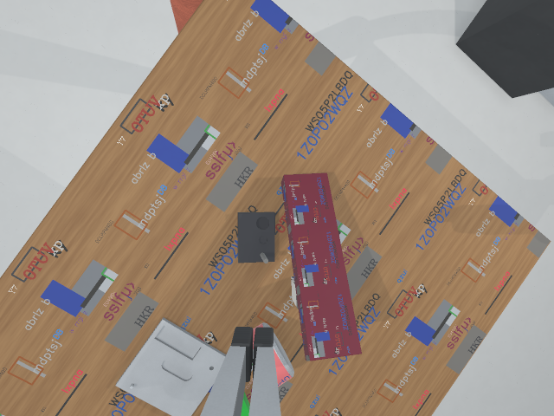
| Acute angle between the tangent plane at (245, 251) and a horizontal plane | 0 degrees |
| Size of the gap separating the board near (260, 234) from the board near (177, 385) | 12.9 centimetres |
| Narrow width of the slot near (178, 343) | 2.3 centimetres |
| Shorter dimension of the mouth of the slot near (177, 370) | 1.8 centimetres |
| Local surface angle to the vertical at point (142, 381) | 90 degrees |
